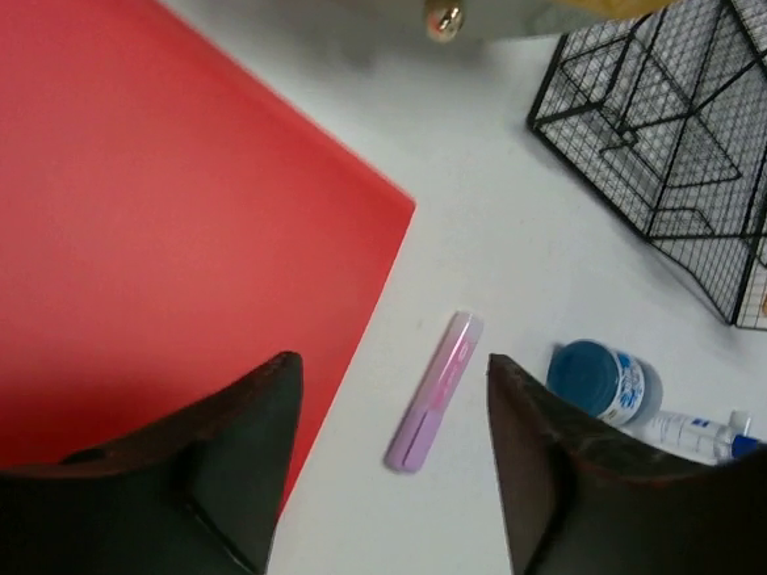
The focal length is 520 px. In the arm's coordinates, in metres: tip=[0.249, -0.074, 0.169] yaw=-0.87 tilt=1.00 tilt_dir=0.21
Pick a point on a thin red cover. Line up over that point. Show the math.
Thin red cover: pixel (191, 235)
Where the gripper would land: (229, 326)
Gap right in the image ≈ -0.018 m
Gap up in the image ≈ 0.047 m
Image right, in the arm's axes = (cos(yaw), sin(yaw)) = (cos(-0.87), sin(-0.87)) = (0.645, -0.764)
Image up, in the arm's axes = (-sin(yaw), cos(yaw)) = (0.764, 0.645)
Move = gap right × image right + gap up × image up = -0.018 × (0.645, -0.764) + 0.047 × (0.764, 0.645) = (0.024, 0.044) m
Goal = tip + move = (0.249, -0.074) + (0.024, 0.044) = (0.273, -0.030) m
Length of the move = √(0.024² + 0.044²) = 0.050 m
Lined up before the move (within 0.02 m)? 0.050 ≥ 0.02, so no
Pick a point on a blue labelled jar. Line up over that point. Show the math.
Blue labelled jar: pixel (606, 381)
Where the gripper would land: (229, 326)
Gap right in the image ≈ 0.264 m
Gap up in the image ≈ -0.051 m
Image right, in the arm's axes = (cos(yaw), sin(yaw)) = (cos(-0.87), sin(-0.87)) = (0.645, -0.764)
Image up, in the arm's axes = (-sin(yaw), cos(yaw)) = (0.764, 0.645)
Move = gap right × image right + gap up × image up = 0.264 × (0.645, -0.764) + (-0.051) × (0.764, 0.645) = (0.131, -0.235) m
Goal = tip + move = (0.249, -0.074) + (0.131, -0.235) = (0.380, -0.309) m
Length of the move = √(0.131² + (-0.235)²) = 0.269 m
Lined up before the move (within 0.02 m)? 0.269 ≥ 0.02, so no
